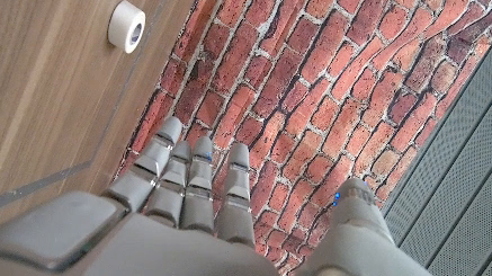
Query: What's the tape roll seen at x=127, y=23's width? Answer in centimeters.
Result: ~4.4 cm.
